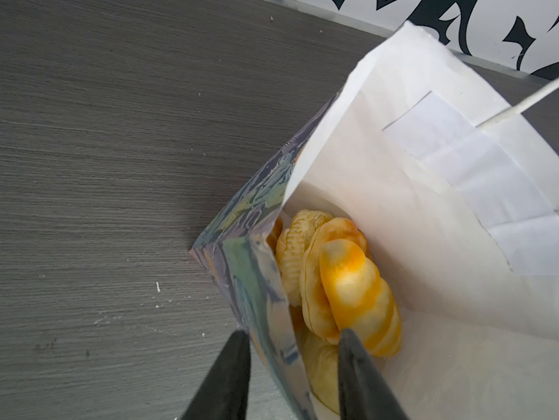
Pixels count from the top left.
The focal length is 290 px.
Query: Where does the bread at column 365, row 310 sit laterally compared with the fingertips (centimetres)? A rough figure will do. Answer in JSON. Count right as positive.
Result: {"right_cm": 6}
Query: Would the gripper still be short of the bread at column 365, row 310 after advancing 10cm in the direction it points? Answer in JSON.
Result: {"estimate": false}
